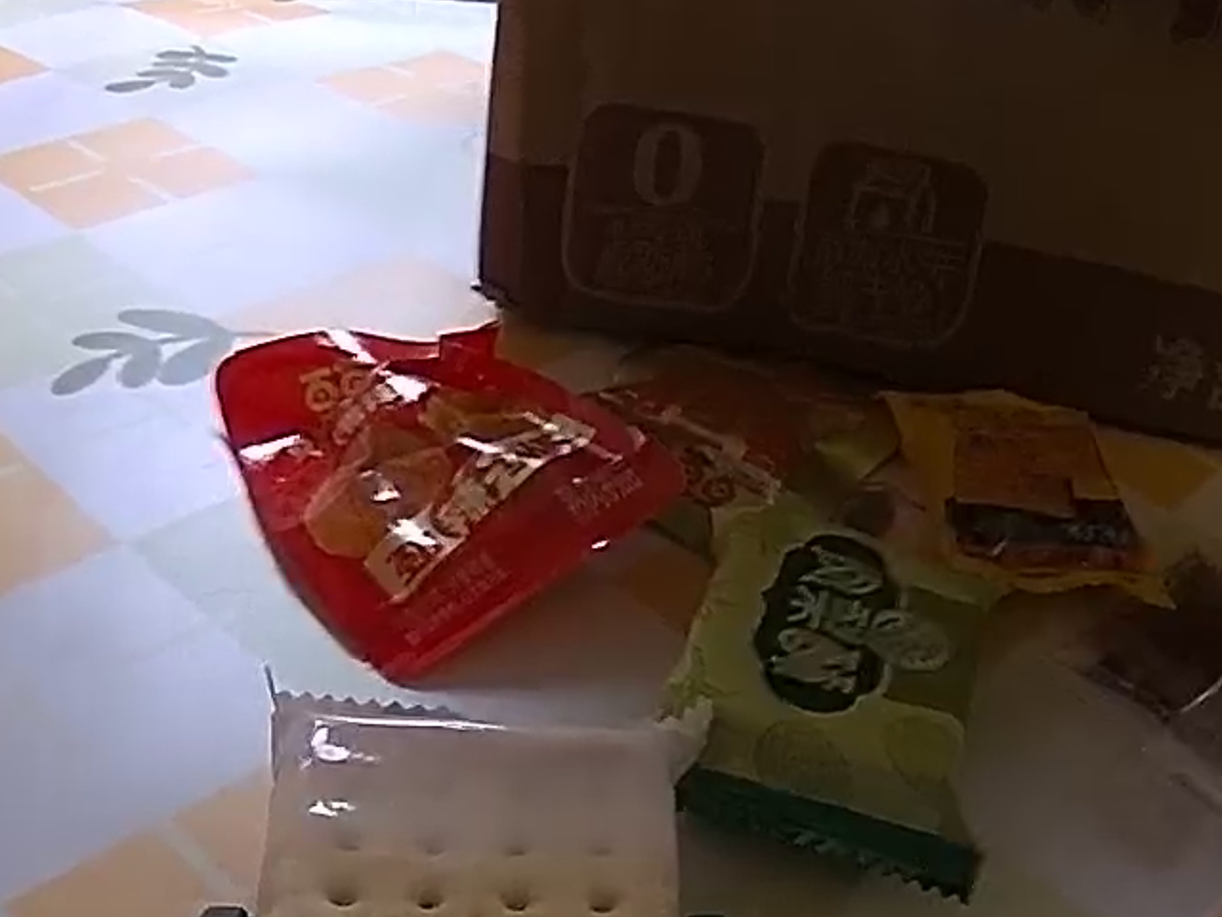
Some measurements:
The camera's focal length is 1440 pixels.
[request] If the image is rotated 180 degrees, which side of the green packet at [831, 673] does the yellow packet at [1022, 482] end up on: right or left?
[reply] left
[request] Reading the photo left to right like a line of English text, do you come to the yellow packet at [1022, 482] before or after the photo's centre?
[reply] after
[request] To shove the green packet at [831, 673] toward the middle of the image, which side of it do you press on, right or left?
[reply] right
